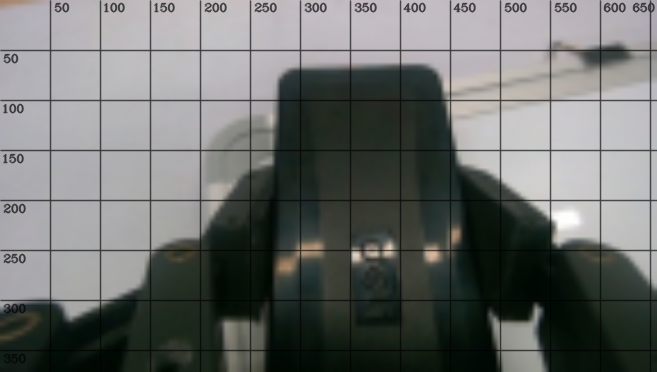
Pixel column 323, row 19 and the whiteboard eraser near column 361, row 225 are 131 millimeters apart.
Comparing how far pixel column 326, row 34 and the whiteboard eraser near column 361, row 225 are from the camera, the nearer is the whiteboard eraser near column 361, row 225.
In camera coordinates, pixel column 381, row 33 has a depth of 164 millimeters.
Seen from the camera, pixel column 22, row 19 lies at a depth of 176 millimeters.
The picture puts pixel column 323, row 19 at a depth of 170 millimeters.
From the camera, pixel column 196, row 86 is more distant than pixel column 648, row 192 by 39 millimeters.
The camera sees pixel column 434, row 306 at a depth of 72 millimeters.
